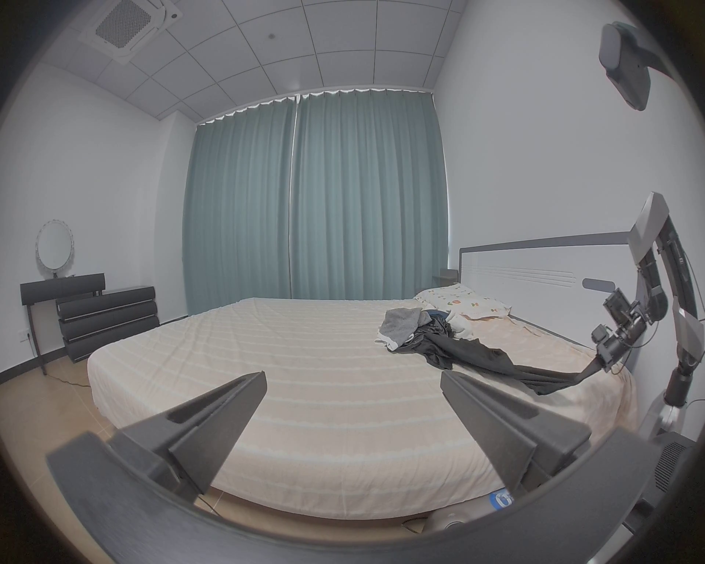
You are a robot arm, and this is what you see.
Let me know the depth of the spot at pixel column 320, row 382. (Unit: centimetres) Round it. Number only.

50

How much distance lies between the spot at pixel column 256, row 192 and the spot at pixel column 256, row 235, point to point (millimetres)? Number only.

505

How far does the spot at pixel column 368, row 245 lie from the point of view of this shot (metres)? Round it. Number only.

1.95

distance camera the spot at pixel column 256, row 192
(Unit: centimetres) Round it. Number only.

195

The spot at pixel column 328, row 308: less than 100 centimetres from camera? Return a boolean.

False

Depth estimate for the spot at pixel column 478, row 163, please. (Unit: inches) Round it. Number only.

46

